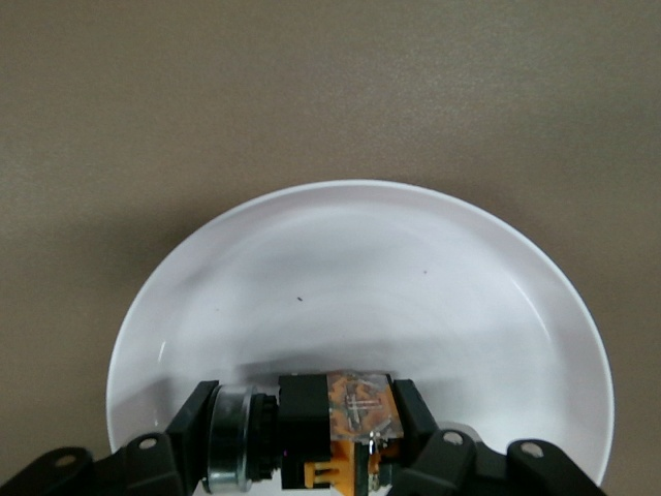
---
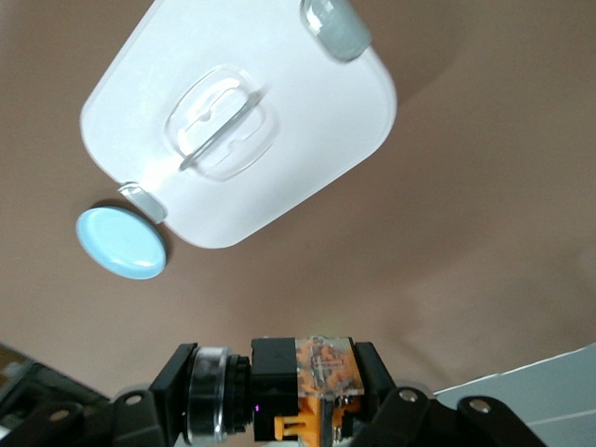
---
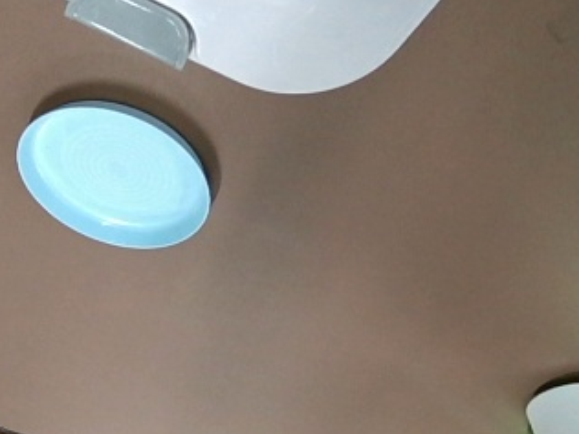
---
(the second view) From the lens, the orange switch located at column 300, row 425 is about 129 millimeters away.
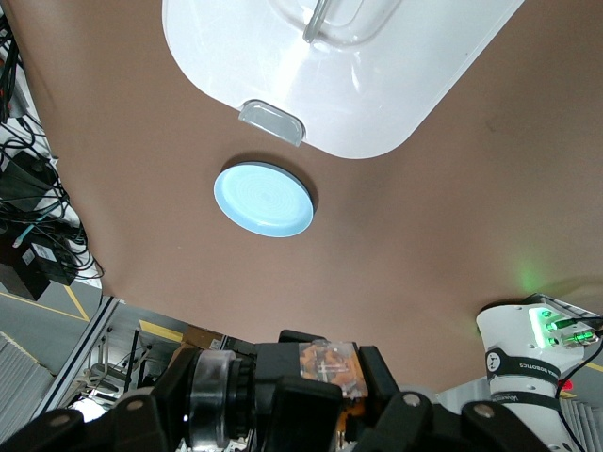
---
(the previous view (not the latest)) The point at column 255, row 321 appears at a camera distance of 837 millimeters.
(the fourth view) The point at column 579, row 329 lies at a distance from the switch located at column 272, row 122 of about 736 millimeters.
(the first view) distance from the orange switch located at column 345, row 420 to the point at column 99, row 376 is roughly 107 millimeters
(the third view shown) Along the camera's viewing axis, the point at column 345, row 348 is 853 millimeters out.
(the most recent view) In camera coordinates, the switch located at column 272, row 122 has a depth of 356 millimeters.
